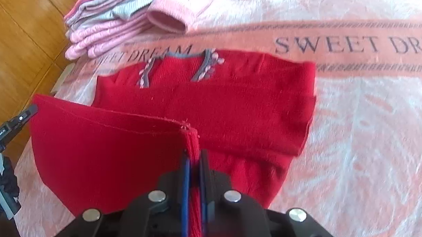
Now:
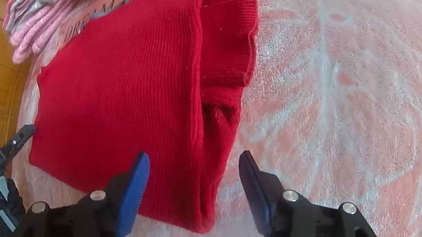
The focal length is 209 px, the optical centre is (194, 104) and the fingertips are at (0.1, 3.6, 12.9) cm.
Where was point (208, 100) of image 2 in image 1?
[270, 160]
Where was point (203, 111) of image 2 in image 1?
[263, 167]
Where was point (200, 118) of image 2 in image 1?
[262, 171]
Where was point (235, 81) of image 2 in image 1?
[291, 153]
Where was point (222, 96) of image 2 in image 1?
[280, 160]
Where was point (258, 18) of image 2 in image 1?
[313, 112]
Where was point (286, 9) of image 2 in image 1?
[333, 109]
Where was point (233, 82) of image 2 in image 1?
[290, 153]
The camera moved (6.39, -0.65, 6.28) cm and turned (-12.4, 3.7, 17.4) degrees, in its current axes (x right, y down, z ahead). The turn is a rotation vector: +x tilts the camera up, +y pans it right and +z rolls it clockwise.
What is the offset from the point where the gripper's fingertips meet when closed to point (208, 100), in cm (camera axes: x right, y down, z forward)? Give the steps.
Same point in image 1: (270, 160)
Lens distortion: too large to triangulate
Estimated depth ≈ 15.3 cm
Right of the camera = (x - centre x) * depth / focal length = (208 - 194) * 15.3 / 209 = 1.0 cm
Down from the camera = (y - centre y) * depth / focal length = (100 - 104) * 15.3 / 209 = -0.3 cm
From the fingertips = (right, down, depth) - fingertips = (1.0, -0.3, 15.3) - (0.1, 3.6, 12.9) = (0.9, -3.9, 2.4) cm
Between the fingers? no
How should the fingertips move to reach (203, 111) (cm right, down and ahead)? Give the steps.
Same point in image 1: (263, 167)
Lens distortion: too large to triangulate
Estimated depth ≈ 15.7 cm
Right of the camera = (x - centre x) * depth / focal length = (203 - 194) * 15.7 / 209 = 0.7 cm
Down from the camera = (y - centre y) * depth / focal length = (111 - 104) * 15.7 / 209 = 0.5 cm
From the fingertips = (right, down, depth) - fingertips = (0.7, 0.5, 15.7) - (0.1, 3.6, 12.9) = (0.6, -3.1, 2.8) cm
Between the fingers? no
